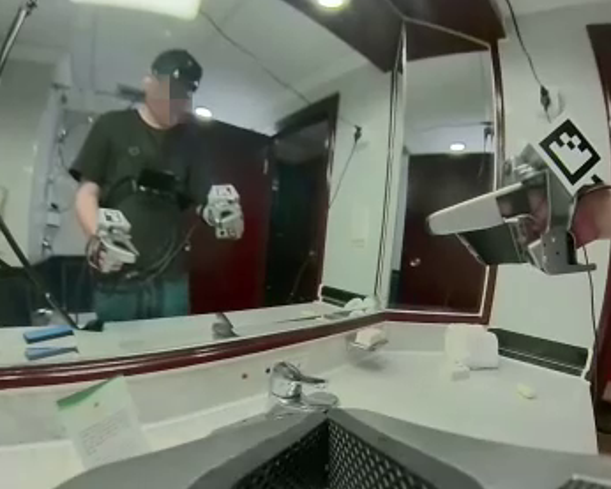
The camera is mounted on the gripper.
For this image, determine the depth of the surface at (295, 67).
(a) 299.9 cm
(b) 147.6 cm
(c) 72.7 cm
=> b
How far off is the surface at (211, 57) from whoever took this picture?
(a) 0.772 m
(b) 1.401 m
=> b
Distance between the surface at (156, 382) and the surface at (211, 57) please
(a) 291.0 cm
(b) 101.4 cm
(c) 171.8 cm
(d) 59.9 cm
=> c
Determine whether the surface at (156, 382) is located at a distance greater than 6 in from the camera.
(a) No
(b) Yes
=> b
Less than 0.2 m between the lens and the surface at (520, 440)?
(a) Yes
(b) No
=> b
